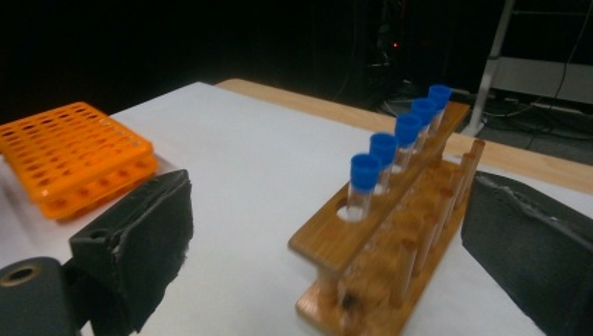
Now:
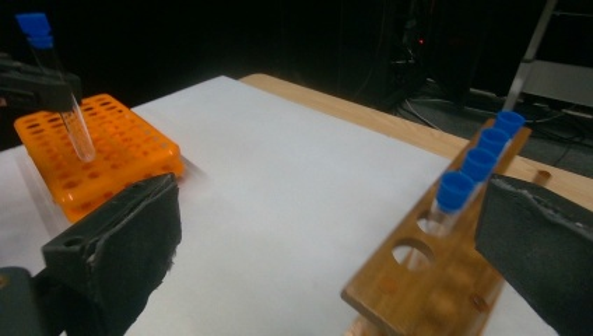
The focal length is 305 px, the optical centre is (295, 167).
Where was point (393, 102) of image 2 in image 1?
[372, 104]
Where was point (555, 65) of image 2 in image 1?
[519, 60]
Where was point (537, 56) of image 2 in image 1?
[502, 53]
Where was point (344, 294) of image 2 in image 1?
[290, 244]
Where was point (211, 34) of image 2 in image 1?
[189, 45]
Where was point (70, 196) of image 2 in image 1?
[45, 192]
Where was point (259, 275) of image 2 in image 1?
[229, 253]
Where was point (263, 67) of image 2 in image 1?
[243, 77]
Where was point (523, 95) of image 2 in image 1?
[494, 91]
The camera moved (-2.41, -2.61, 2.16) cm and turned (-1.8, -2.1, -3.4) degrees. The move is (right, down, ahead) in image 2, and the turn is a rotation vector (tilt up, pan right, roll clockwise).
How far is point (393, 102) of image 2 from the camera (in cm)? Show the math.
Same point in image 1: (372, 104)
Lens distortion: small
With the camera's turn undone = (372, 104) rotated by (1.8, 2.1, 3.4) degrees = (389, 98)
Shift in x = 389 - 393 = -4 px, too small to triangulate
Depth: about 181.6 cm
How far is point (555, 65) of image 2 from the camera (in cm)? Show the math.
Same point in image 1: (519, 60)
Lens distortion: small
With the camera's turn undone = (519, 60) rotated by (1.8, 2.1, 3.4) degrees = (546, 60)
Shift in x = 546 - 555 = -9 px, too small to triangulate
Depth: about 128.5 cm
